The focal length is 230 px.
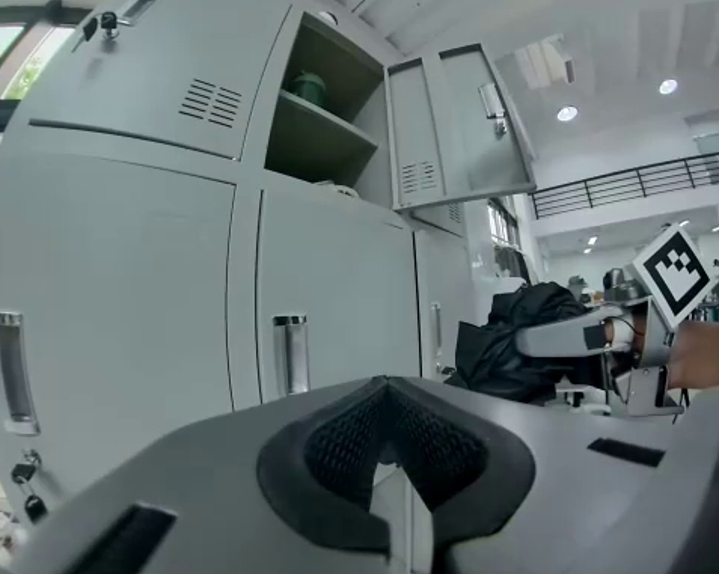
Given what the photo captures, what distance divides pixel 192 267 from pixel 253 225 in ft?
0.264

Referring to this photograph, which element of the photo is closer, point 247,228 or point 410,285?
point 247,228

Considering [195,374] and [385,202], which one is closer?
[195,374]

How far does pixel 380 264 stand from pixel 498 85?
17.79 inches

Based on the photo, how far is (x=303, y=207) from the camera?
28.6cm

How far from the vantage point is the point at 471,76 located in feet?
1.127

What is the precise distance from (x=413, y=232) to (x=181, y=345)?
1.342ft

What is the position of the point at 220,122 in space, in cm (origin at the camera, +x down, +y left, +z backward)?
(-19.1, 17.1, -21.5)

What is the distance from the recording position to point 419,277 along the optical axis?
1.420 ft

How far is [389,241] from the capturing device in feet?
1.280

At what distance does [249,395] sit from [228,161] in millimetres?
259

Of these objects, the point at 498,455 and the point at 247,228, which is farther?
the point at 247,228

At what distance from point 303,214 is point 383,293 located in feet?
0.570

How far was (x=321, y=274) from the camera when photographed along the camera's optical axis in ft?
0.978

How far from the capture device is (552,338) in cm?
15.1

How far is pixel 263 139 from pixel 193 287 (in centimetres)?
19.8

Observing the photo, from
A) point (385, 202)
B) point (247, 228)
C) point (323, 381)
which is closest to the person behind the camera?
point (247, 228)

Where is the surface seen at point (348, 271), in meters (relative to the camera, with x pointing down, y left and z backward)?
(-0.022, 0.015, -0.327)

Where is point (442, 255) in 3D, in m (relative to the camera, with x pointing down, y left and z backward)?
(-0.073, -0.193, -0.503)

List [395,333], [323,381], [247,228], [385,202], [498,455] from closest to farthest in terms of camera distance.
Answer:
1. [498,455]
2. [247,228]
3. [323,381]
4. [395,333]
5. [385,202]

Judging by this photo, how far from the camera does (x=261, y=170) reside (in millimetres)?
251

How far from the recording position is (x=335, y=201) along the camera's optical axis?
321 mm

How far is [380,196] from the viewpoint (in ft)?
1.499
